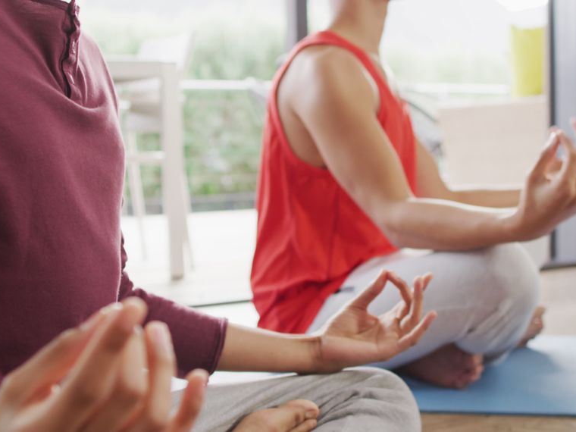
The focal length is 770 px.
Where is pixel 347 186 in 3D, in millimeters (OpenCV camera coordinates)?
(101, -51, 1300)

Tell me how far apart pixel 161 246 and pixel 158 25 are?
2.15 meters

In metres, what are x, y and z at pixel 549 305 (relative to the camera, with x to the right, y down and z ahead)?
(0.80, 0.27, 2.37)

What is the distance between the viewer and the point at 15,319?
25.1 inches

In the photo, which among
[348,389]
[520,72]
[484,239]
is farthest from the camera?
[520,72]

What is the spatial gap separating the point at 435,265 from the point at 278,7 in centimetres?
428

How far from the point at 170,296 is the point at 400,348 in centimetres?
176

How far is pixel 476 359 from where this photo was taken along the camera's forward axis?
1492mm

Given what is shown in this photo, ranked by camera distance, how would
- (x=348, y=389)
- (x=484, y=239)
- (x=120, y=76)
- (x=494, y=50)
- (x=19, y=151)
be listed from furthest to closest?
(x=494, y=50) → (x=120, y=76) → (x=484, y=239) → (x=348, y=389) → (x=19, y=151)

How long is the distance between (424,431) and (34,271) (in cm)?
83

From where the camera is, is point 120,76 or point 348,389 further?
point 120,76

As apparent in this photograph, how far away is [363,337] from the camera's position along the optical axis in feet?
3.01

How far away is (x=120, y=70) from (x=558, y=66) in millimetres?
1752

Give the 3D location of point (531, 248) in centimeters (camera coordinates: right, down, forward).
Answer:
(67, 9, 211)

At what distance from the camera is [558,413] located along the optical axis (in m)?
1.33

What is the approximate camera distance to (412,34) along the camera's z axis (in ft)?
17.3

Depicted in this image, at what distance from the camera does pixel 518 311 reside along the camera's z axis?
1398 mm

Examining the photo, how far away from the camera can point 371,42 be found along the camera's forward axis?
1532mm

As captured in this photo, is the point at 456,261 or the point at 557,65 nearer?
the point at 456,261

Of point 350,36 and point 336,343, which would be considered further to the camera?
point 350,36

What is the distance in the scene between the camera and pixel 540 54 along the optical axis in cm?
324

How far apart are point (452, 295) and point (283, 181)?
37cm

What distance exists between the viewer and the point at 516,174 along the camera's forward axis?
303 cm
